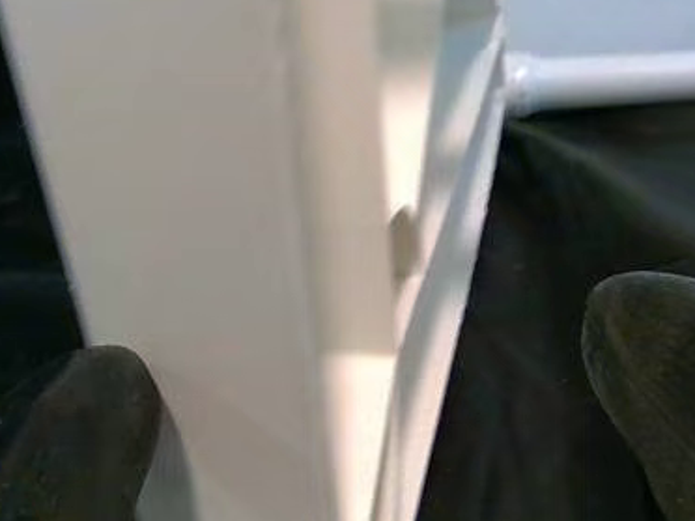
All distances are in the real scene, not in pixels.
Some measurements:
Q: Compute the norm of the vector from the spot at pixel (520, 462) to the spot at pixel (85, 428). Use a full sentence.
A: The distance of the spot at pixel (520, 462) from the spot at pixel (85, 428) is about 0.174 meters.
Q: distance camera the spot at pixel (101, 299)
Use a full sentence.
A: The spot at pixel (101, 299) has a depth from the camera of 0.092 meters.
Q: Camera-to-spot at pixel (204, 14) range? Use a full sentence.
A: Relative to the camera, the spot at pixel (204, 14) sits at a depth of 0.076 meters.
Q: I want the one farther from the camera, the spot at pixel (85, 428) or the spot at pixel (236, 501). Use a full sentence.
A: Between the spot at pixel (236, 501) and the spot at pixel (85, 428), the one that lies farther from the camera is the spot at pixel (236, 501).
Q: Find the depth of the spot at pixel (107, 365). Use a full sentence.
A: Looking through the camera, the spot at pixel (107, 365) is about 0.084 meters away.
